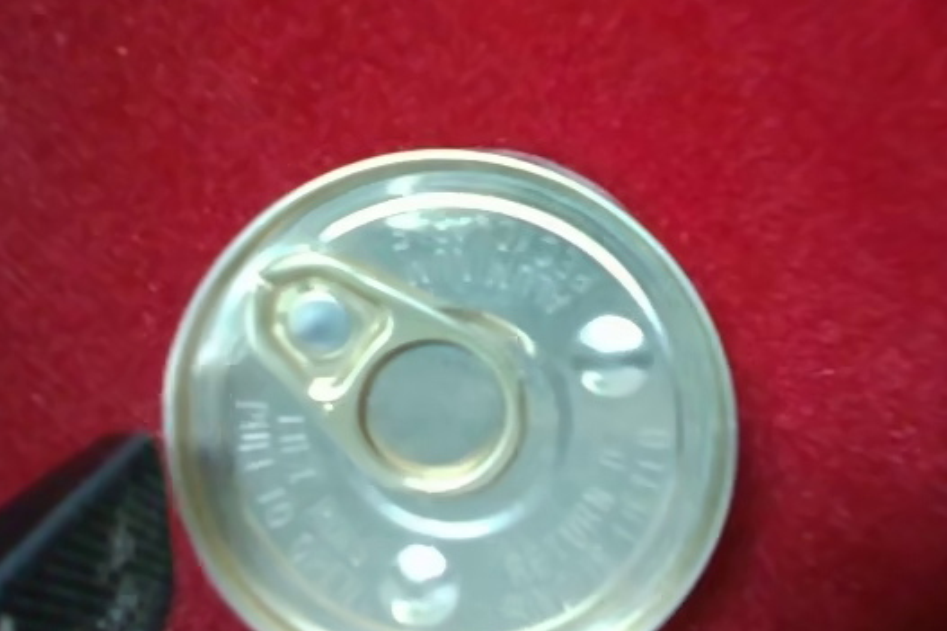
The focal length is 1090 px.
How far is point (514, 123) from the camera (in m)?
0.160
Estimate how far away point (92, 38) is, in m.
0.161
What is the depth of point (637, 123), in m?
0.160
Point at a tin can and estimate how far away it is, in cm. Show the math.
Pixel: (451, 414)
Endpoints: (164, 401), (734, 401)
Size in pixels = 734 - 164 = 570 px
True size: about 7.2 cm
Distance = focal length * true size / size in pixels = 1090 * 7.2 / 570 = 13.8 cm
